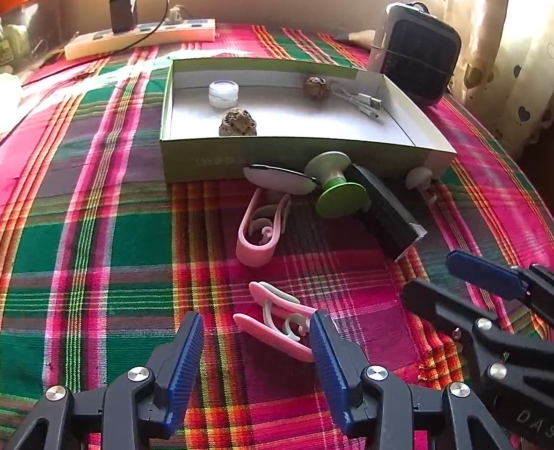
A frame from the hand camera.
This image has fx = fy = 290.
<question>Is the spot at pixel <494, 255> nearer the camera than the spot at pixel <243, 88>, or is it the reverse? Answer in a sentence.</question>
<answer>Checking the spot at pixel <494, 255> against the spot at pixel <243, 88>, the one with less depth is the spot at pixel <494, 255>.</answer>
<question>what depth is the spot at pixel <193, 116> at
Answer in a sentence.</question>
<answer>By my estimate, the spot at pixel <193, 116> is 23 cm from the camera.</answer>
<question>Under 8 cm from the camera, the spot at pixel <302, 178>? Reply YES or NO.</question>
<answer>NO</answer>
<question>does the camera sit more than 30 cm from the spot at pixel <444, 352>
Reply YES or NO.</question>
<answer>NO</answer>
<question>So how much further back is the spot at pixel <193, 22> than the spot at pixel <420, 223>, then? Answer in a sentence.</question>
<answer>Subtracting the depth of the spot at pixel <420, 223> from that of the spot at pixel <193, 22> gives 18 cm.</answer>
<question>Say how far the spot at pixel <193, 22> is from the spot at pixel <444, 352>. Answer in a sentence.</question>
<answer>As the crow flies, the spot at pixel <193, 22> to the spot at pixel <444, 352> is 54 cm.</answer>
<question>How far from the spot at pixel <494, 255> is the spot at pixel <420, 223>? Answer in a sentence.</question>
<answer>The distance of the spot at pixel <420, 223> from the spot at pixel <494, 255> is about 9 cm.</answer>
